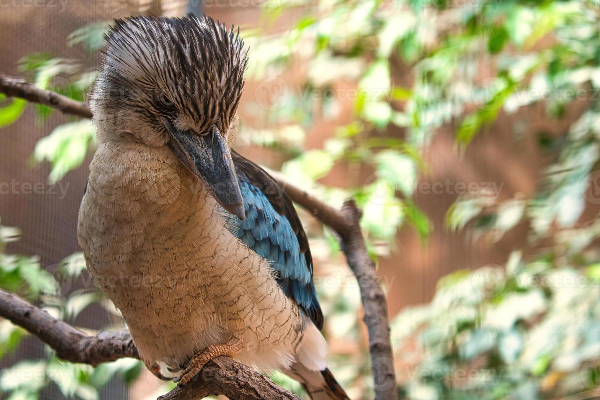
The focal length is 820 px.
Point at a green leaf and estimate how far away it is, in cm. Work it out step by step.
Pixel: (65, 147)
Edge pixels: (48, 178), (91, 122)
Apparent span = √((91 - 48)² + (178 - 122)²) = 71 px
Actual span ≈ 4.8 cm
Depth = focal length · actual span / apparent span = 820 · 4.8 / 71 = 55.4 cm
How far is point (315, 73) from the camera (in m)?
0.757
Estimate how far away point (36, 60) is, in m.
0.544
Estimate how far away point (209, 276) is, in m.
0.412
